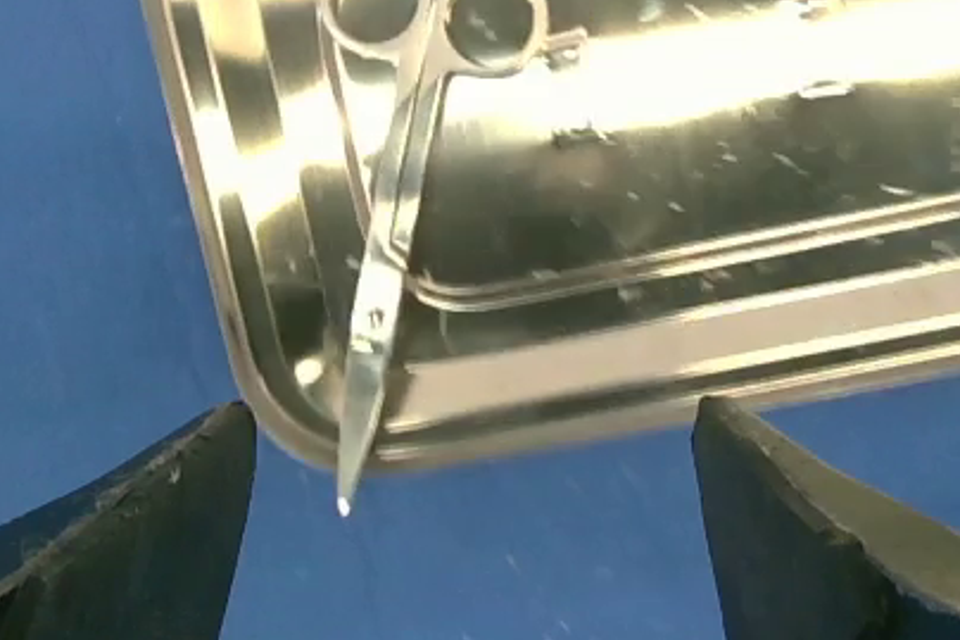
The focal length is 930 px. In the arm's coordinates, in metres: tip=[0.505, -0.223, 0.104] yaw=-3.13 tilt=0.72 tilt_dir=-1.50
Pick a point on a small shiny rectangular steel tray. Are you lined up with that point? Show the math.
Small shiny rectangular steel tray: pixel (880, 101)
Spot straight below the gripper: (506, 317)
Error right in the image ~ 0.089 m
Error up in the image ~ 0.053 m
Image right, in the arm's axes = (cos(yaw), sin(yaw)) = (cos(-3.13), sin(-3.13)) = (-1.000, -0.012)
Image up, in the arm's axes = (-sin(yaw), cos(yaw)) = (0.012, -1.000)
Move = error right * image right + error up * image up = 0.089 * (-1.000, -0.012) + 0.053 * (0.012, -1.000) = (-0.088, -0.054) m
New position = tip + move = (0.505, -0.223) + (-0.088, -0.054) = (0.417, -0.277) m
Length of the move = sqrt((-0.088)**2 + (-0.054)**2) = 0.103 m
Lined up (within 0.02 m)? 0.103 >= 0.02, so no
